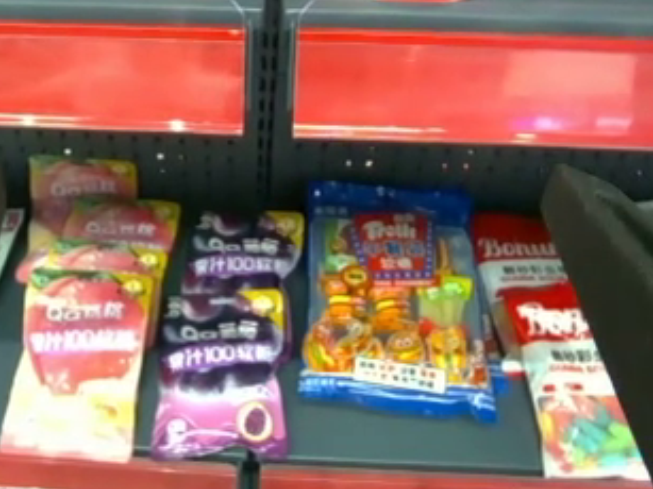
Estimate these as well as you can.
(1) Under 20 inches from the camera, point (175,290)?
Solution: no
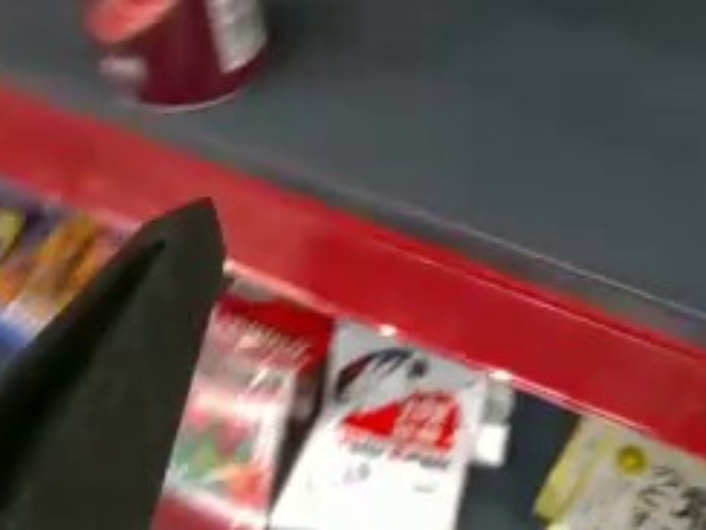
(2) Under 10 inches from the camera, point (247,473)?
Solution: no
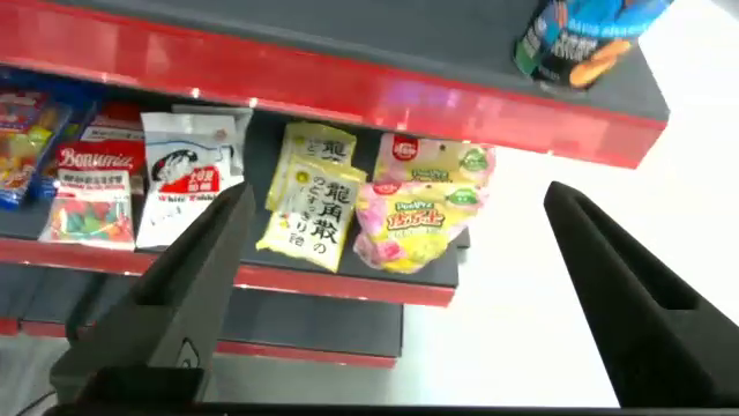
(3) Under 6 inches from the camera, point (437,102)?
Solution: no
